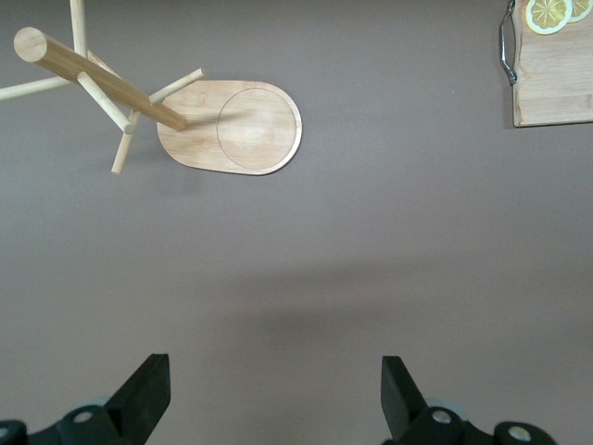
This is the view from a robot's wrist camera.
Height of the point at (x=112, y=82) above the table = 207 millimetres
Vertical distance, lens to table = 549 millimetres
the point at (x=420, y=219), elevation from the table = 0 millimetres
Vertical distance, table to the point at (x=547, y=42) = 19 millimetres
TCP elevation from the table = 391 millimetres
